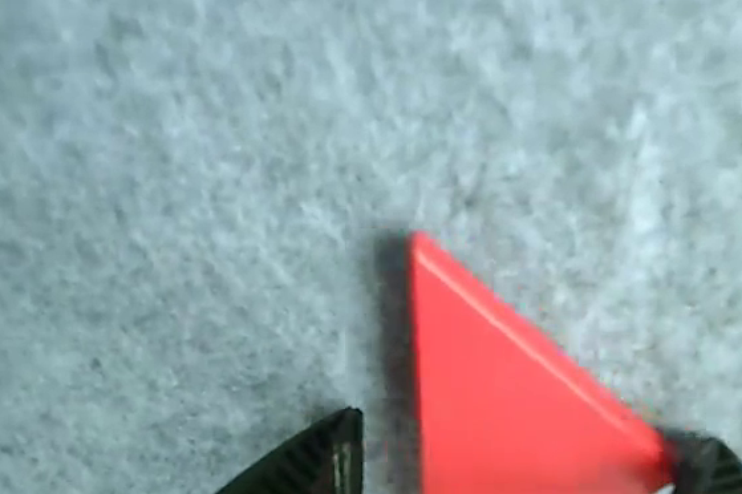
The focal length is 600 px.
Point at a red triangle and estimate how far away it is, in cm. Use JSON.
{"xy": [534, 456], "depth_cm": 10.7}
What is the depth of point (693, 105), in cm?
8.4
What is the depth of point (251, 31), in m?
0.086
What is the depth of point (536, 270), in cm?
9.9
